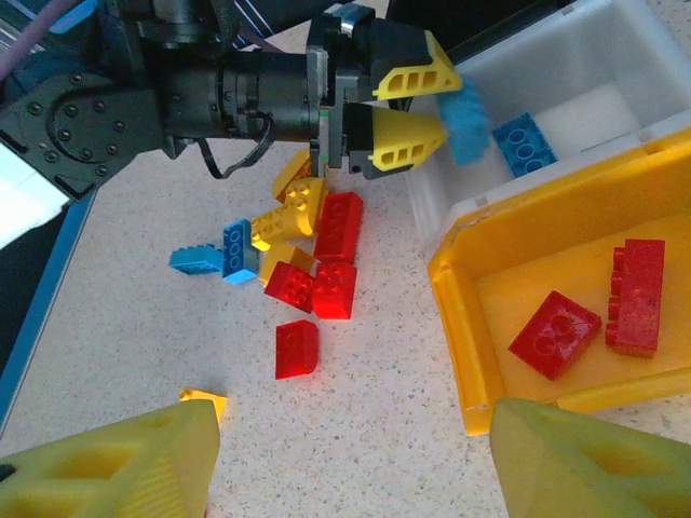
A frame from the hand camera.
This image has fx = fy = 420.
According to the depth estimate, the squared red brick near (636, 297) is 9 in from the camera.
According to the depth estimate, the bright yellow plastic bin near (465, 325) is 11 in from the camera.
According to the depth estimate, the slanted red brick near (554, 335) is 10 in from the camera.
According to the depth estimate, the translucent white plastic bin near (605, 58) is 12 in from the camera.
